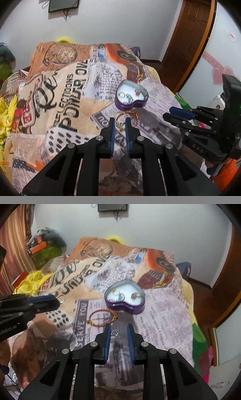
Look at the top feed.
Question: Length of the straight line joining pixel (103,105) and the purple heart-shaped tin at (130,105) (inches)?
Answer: 3.0 inches

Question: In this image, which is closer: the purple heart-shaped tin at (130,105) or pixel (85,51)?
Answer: the purple heart-shaped tin at (130,105)

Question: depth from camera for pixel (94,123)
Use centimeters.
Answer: 21.0 centimeters

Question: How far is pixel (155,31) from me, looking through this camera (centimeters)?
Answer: 138.4 centimeters

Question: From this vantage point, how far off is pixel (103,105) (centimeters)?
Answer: 25.9 centimeters

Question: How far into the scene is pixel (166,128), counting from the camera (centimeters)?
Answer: 22.1 centimeters

